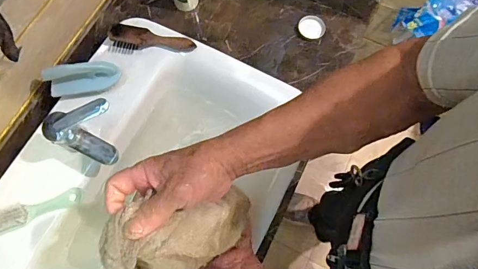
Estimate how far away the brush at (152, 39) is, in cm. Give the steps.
Edge pixels: (108, 31), (196, 47)
Physical size across the line of sight ≈ 16.9 cm
Size in pixels = √((196 - 108)² + (47 - 31)²) = 89 px
Focal length ≈ 370 px
Depth = focal length · physical size / size in pixels = 370 · 16.9 / 89 = 70.3 cm
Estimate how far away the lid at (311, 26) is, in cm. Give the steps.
Edge pixels: (297, 27), (326, 27)
Physical size across the line of sight ≈ 6.5 cm
Size in pixels = 326 - 297 = 29 px
Depth = focal length · physical size / size in pixels = 370 · 6.5 / 29 = 82.9 cm
